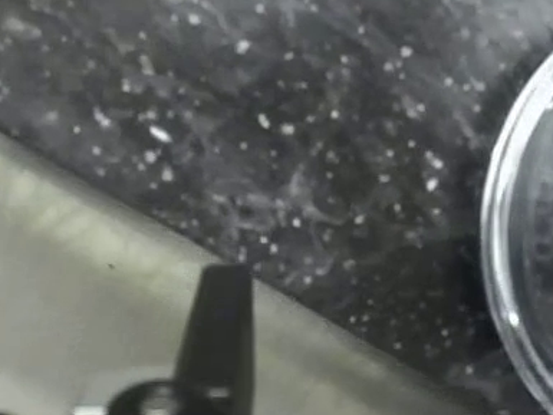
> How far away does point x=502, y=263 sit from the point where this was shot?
~18.1 centimetres
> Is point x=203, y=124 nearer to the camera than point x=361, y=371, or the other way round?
Point x=203, y=124
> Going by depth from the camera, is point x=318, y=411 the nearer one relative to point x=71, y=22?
No
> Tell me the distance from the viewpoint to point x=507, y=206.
~18.2 centimetres
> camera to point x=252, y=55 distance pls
~18.2 centimetres
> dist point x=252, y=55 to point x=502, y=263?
~5.6 centimetres
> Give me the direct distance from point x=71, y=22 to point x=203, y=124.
~2.8 centimetres
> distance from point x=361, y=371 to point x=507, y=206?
~14.0 centimetres
